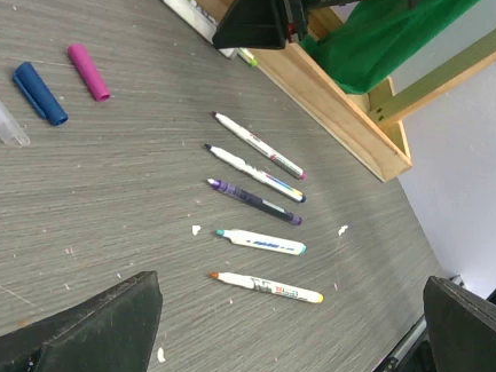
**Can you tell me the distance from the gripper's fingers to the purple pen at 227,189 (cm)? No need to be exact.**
26 centimeters away.

